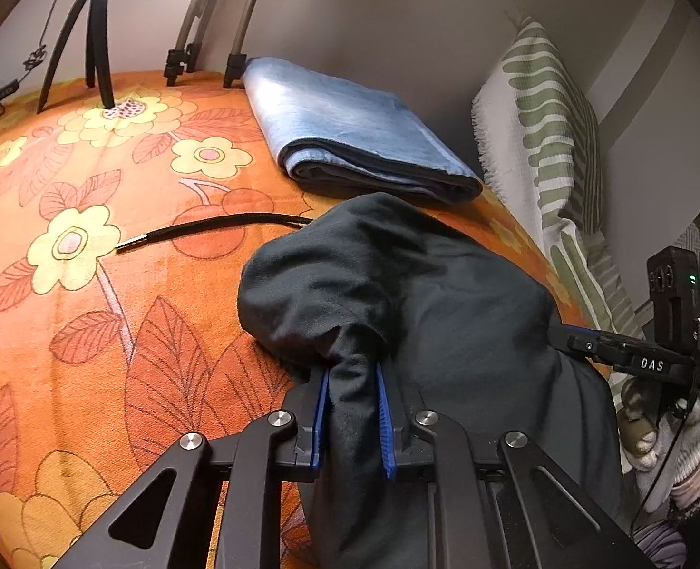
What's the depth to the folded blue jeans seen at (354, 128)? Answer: Close to 262 mm.
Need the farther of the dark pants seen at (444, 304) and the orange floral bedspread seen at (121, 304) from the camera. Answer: Looks like the dark pants.
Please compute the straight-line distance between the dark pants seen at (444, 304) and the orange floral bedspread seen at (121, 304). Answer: Close to 170 mm.
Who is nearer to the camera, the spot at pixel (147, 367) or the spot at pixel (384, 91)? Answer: The spot at pixel (147, 367) is in front.
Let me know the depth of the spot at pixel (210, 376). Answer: 109 mm, roughly.
